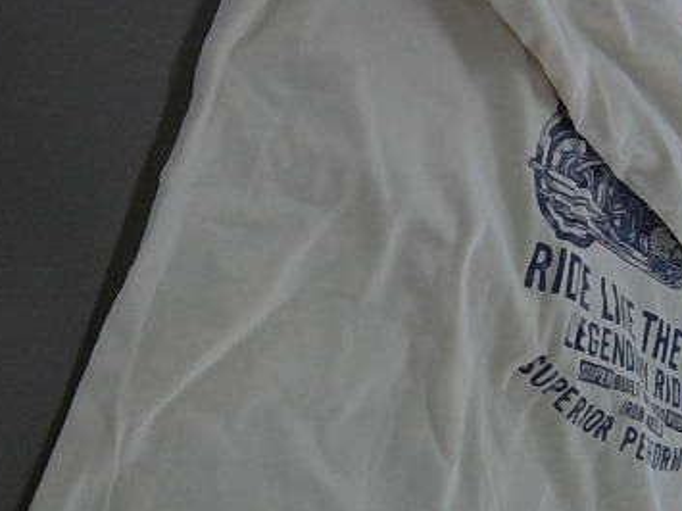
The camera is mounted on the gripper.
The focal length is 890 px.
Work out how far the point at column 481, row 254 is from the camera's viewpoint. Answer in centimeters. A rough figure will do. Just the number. 30
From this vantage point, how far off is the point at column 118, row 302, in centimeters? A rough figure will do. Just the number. 24
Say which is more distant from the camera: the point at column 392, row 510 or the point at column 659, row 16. point at column 659, row 16
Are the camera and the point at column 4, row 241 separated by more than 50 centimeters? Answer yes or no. no
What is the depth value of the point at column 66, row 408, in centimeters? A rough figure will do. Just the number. 23
